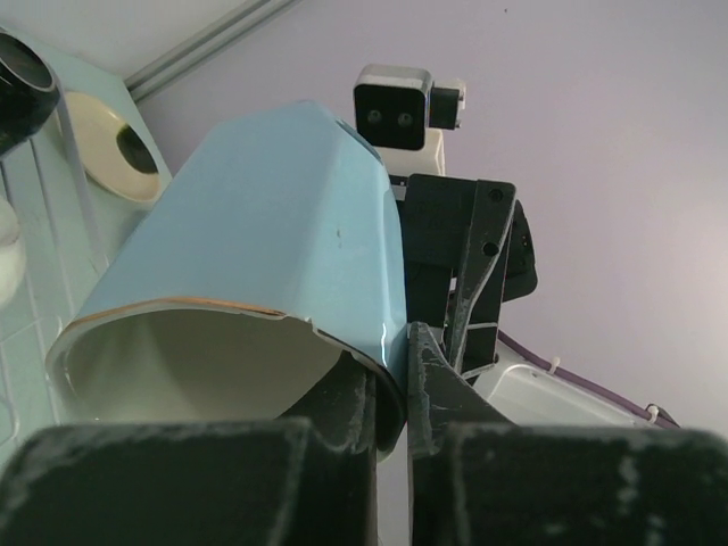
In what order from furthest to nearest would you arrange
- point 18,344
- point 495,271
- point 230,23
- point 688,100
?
point 230,23, point 688,100, point 18,344, point 495,271

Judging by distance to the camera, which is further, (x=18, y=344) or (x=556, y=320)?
(x=556, y=320)

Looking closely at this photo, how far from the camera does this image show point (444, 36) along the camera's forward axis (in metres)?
0.711

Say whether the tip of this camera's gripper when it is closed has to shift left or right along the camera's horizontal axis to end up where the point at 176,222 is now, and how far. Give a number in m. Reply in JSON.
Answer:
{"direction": "left", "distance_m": 0.057}

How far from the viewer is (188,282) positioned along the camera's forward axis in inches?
4.24

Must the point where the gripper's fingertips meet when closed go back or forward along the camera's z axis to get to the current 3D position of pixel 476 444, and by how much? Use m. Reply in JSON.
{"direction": "back", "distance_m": 0.117}

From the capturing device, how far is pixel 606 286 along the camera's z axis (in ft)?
2.240

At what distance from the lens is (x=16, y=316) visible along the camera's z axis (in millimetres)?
421

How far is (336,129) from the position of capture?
159 millimetres

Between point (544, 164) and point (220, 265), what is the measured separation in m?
0.669

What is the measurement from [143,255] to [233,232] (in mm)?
21

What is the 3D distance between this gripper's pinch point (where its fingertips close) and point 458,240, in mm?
134

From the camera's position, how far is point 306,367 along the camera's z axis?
0.153 m

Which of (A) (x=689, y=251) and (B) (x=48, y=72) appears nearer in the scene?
(B) (x=48, y=72)

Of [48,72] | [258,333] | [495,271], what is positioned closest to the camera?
[258,333]

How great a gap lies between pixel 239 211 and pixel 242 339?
0.153ft

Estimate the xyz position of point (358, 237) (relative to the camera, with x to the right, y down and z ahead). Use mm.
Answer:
(-1, -9, 129)

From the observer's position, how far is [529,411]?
0.372 metres

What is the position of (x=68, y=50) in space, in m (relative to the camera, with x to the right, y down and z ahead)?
(-0.391, -0.296, 0.677)

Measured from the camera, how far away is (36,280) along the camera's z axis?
1.497 ft

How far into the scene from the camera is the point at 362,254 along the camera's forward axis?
126mm

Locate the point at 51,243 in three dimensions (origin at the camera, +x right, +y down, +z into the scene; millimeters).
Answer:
(-299, -28, 491)

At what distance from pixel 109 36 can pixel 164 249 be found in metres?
0.718

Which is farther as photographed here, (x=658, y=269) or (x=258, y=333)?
(x=658, y=269)

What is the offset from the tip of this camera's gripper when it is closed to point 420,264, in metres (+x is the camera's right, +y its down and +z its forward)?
(0.022, -0.023, 0.127)

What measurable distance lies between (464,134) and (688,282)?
1.260 ft

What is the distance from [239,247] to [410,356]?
4.7cm
